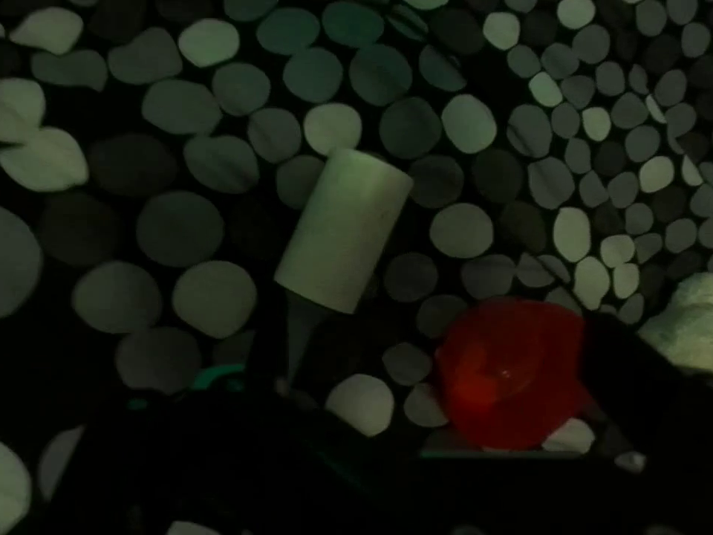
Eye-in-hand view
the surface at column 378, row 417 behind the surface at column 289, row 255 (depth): 6 cm
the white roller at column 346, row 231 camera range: 35 cm
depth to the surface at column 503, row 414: 45 cm
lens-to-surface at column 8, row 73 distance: 36 cm
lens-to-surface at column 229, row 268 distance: 37 cm
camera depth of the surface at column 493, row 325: 42 cm
